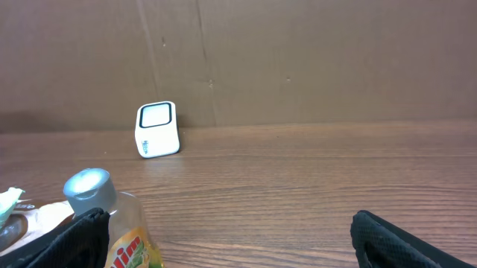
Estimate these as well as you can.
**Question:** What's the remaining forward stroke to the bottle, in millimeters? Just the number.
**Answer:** 66

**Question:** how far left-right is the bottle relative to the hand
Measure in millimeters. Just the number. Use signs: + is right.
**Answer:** -105

